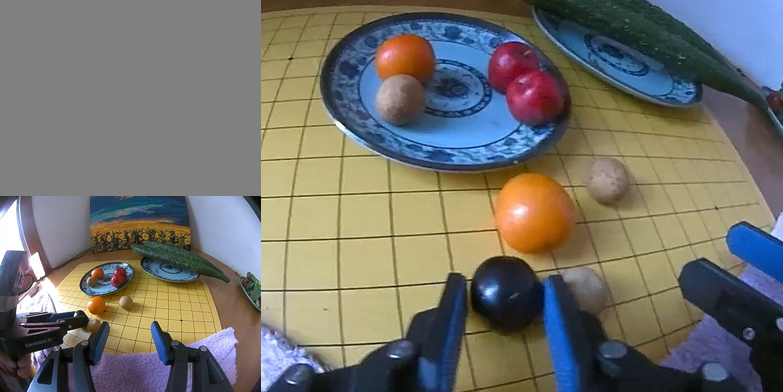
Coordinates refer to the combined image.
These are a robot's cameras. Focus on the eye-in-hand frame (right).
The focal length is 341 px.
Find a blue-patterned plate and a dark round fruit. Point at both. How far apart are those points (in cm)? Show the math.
Blue-patterned plate: at (461, 137), depth ≈ 17.5 cm
Dark round fruit: at (506, 302), depth ≈ 11.1 cm
Gap in the image plane ≈ 7.0 cm
Depth gap = 17.5 − 11.1 = 6.4 cm
Total distance = √(gap in the image plane² + depth gap²) = √(7.0² + 6.4²) = 9.5 cm
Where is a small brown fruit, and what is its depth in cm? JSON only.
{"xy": [588, 290], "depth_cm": 12.6}
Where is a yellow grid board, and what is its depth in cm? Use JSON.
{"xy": [305, 207], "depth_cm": 13.5}
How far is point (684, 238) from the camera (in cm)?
18.4
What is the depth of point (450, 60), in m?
0.21
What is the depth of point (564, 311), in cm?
9.6
